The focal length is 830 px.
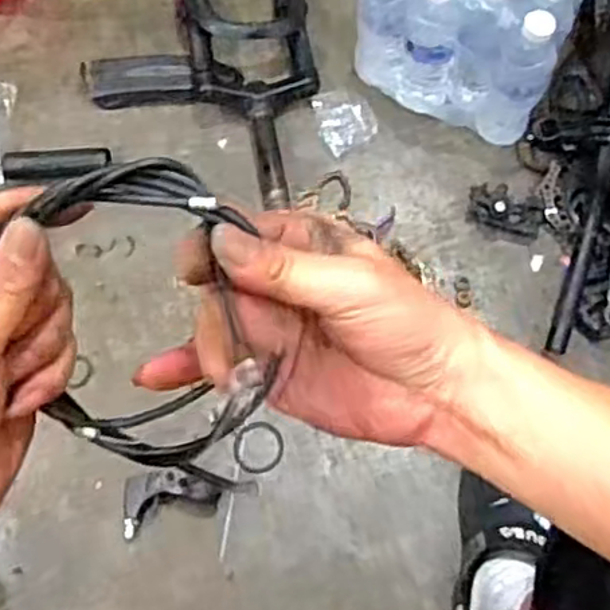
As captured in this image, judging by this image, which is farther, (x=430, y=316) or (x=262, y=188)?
(x=262, y=188)

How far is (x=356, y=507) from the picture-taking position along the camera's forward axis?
877 millimetres

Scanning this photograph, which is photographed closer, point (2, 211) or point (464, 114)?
point (2, 211)

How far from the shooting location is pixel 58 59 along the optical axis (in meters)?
1.077

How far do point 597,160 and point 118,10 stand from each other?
65.9cm

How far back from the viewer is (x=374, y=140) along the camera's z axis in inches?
39.54

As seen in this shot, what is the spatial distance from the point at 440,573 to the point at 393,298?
58.1 cm

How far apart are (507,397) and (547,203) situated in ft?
2.200

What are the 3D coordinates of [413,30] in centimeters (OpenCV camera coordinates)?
(12.2, -31.2, 89.6)

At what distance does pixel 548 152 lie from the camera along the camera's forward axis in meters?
0.981

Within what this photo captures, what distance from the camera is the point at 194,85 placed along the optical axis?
3.280 ft

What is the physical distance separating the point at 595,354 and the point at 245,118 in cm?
50.1

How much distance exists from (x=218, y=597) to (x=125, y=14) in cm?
72.3

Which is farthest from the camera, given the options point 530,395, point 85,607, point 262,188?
point 262,188

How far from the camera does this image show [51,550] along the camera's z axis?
87.2 centimetres

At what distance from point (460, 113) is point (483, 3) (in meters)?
0.187

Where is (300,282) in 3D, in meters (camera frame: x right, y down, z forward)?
(-0.001, -0.010, 0.334)

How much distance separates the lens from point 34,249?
0.357m

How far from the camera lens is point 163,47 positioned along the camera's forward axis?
3.540 ft

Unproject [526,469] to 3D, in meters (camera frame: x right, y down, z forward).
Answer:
(0.092, 0.066, 0.352)

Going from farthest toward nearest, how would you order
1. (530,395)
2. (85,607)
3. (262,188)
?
(262,188) > (85,607) > (530,395)

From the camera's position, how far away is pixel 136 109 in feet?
3.442
